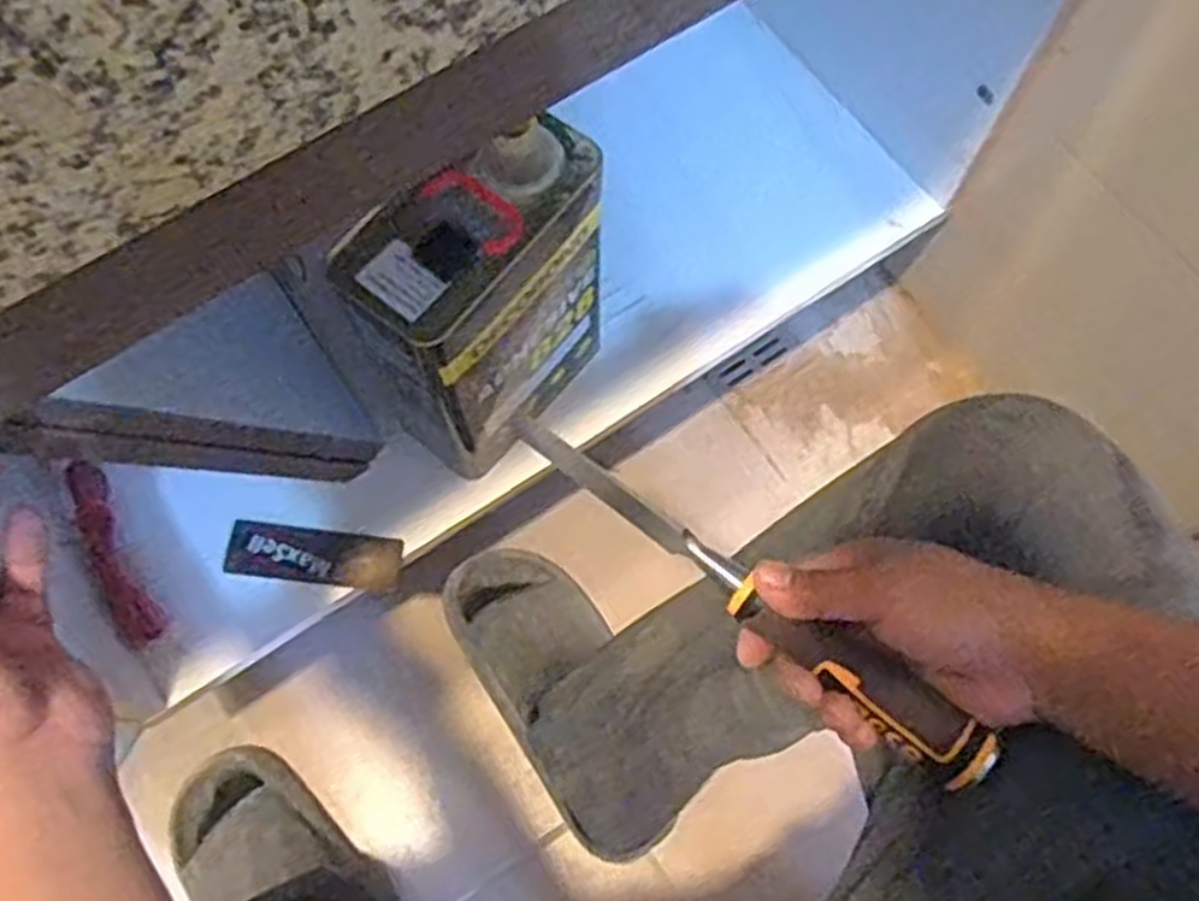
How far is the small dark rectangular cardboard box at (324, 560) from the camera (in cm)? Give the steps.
Endpoints: (227, 545), (401, 567)
True size ≈ 13.7 cm
Apparent size = √((401 - 227)² + (567 - 545)²) = 175 px
Focal length ≈ 960 px
Distance = focal length · true size / apparent size = 960 · 13.7 / 175 = 75.2 cm
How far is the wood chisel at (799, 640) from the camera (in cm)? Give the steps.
Endpoints: (528, 418), (984, 777)
True size ≈ 27.9 cm
Apparent size = √((984 - 528)² + (777 - 418)²) = 580 px
Distance = focal length · true size / apparent size = 960 · 27.9 / 580 = 46.2 cm
